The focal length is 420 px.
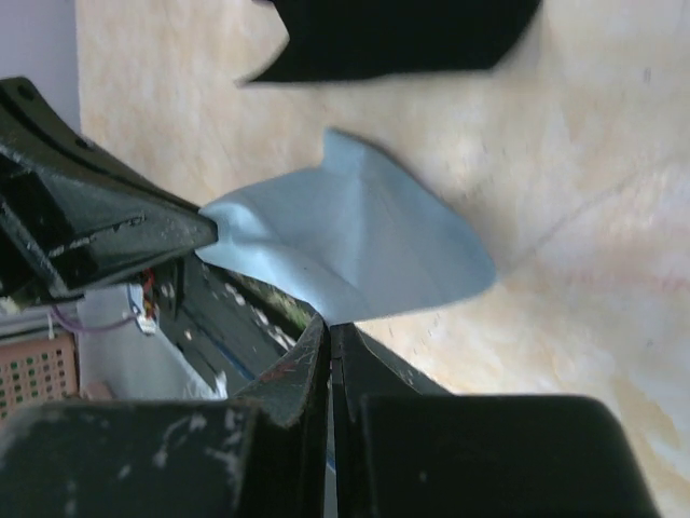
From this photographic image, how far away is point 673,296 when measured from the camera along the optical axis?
0.146 meters

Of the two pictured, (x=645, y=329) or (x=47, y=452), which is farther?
(x=645, y=329)

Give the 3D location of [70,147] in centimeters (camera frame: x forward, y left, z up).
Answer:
(20.4, 13.4, 5.6)

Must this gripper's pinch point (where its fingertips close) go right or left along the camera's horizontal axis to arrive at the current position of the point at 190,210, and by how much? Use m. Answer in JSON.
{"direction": "left", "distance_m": 0.073}

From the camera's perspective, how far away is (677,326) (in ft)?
0.478

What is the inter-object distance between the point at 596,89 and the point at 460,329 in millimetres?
116

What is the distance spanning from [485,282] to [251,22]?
0.789ft

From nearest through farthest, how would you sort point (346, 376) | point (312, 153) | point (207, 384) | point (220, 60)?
point (346, 376)
point (312, 153)
point (220, 60)
point (207, 384)

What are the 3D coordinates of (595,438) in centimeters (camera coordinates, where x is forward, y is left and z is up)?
(3.2, -1.9, -1.4)

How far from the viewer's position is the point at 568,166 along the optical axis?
0.163 meters

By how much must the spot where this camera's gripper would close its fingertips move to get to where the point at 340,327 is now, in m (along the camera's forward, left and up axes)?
(-0.022, -0.002, 0.001)

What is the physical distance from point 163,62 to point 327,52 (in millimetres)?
252

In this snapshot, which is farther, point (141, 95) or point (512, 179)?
point (141, 95)

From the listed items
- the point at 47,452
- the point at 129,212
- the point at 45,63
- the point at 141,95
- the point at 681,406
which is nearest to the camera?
the point at 47,452

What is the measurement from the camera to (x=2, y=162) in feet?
0.607

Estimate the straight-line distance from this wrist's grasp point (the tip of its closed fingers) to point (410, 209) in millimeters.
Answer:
81

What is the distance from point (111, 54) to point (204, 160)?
24.7 centimetres

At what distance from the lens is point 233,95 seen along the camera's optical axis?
32.0 centimetres

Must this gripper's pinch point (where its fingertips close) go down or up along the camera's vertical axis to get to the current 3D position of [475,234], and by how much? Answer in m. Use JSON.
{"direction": "up", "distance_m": 0.033}

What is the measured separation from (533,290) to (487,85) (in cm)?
9.1

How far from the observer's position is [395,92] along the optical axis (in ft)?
0.709

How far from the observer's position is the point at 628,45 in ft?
0.476

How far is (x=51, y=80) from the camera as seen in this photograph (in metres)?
0.601

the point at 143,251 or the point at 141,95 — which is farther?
the point at 141,95

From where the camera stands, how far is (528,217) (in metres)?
0.177

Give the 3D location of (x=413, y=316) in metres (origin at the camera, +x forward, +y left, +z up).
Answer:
(0.228, -0.037, -0.029)

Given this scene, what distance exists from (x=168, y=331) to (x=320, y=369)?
0.410 meters
